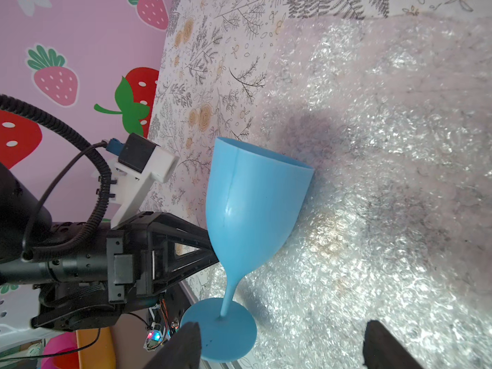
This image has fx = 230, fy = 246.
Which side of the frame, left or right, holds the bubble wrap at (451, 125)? right
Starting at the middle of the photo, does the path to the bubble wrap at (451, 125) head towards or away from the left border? away from
